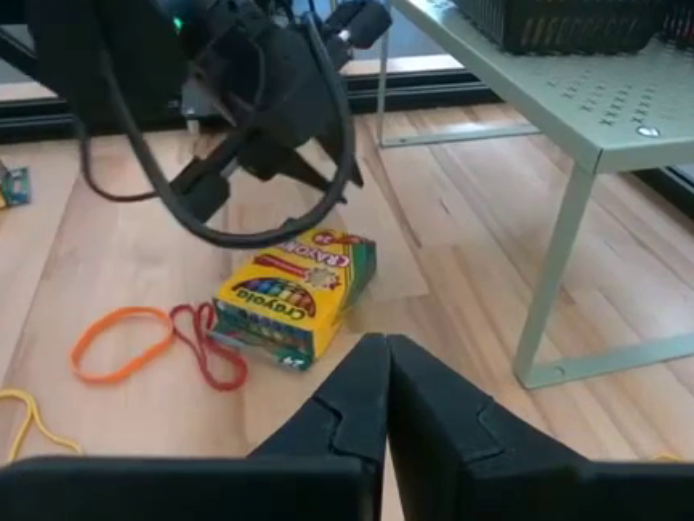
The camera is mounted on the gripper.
Comparing the spot at pixel column 398, row 507 with the spot at pixel column 231, row 371, the nearer to the camera is the spot at pixel column 398, row 507.
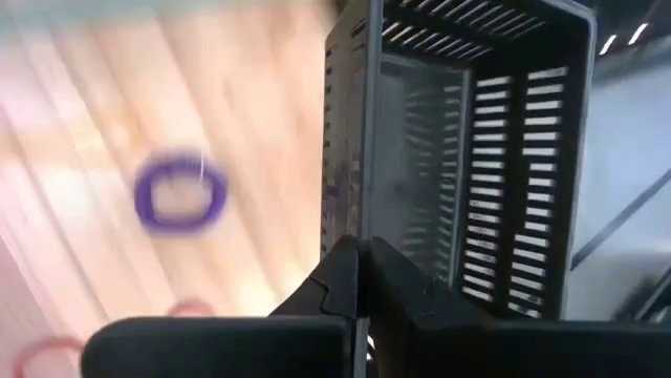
Comparing the spot at pixel column 584, row 59 with the spot at pixel column 451, row 98, the nearer to the camera is the spot at pixel column 584, row 59.
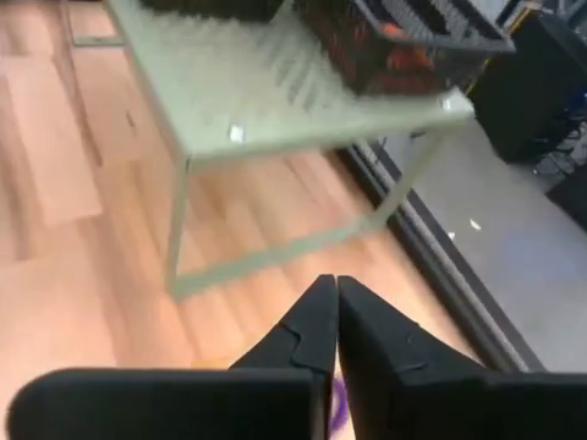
Comparing the spot at pixel column 511, row 193 with the spot at pixel column 229, row 344, the nearer to the camera is the spot at pixel column 229, row 344.
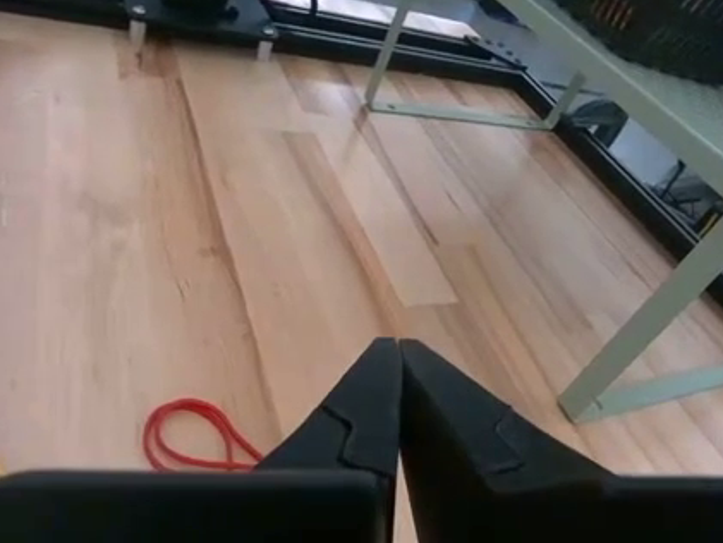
Comparing the spot at pixel column 400, row 507 with the spot at pixel column 679, row 231, the nearer to the camera is the spot at pixel column 400, row 507.
